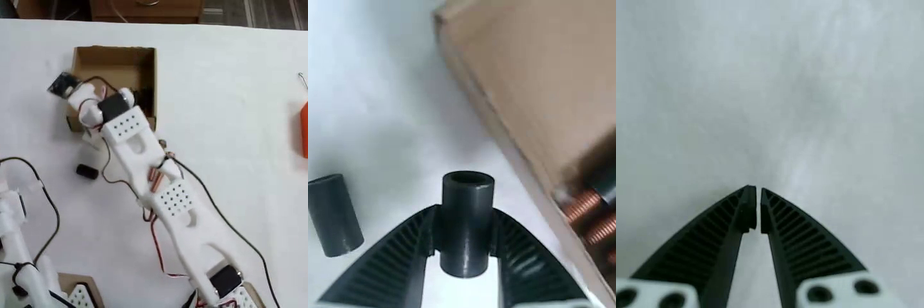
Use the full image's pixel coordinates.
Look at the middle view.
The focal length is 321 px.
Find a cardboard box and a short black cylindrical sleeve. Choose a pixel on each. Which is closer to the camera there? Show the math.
Cardboard box: at (526, 71), depth ≈ 14.4 cm
Short black cylindrical sleeve: at (467, 215), depth ≈ 11.8 cm
Comparison: 11.8 < 14.4
Closer: short black cylindrical sleeve
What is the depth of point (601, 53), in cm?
14.6
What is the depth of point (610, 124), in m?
0.153
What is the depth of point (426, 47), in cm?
14.2
